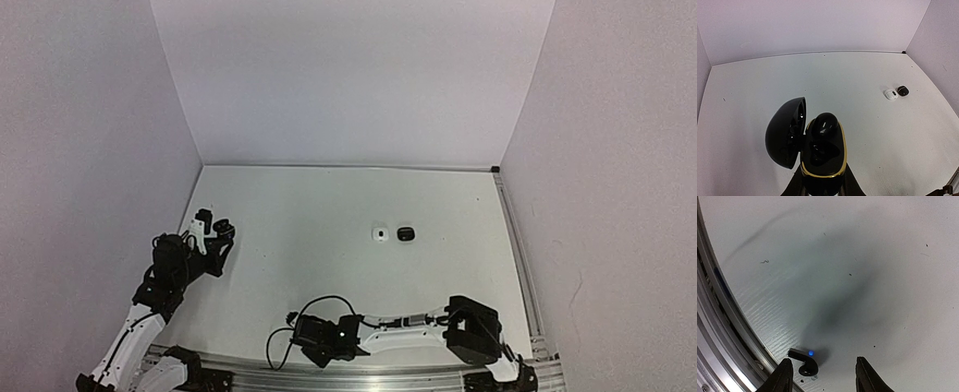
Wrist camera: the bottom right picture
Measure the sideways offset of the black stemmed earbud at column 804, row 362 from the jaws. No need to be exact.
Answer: Relative to the jaws, the side-to-side position of the black stemmed earbud at column 804, row 362 is 2 cm left.
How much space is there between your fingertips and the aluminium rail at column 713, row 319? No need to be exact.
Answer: Distance from the claw tips to the aluminium rail at column 713, row 319 is estimated at 12 cm.
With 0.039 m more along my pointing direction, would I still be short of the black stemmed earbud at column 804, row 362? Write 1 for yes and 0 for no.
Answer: 0
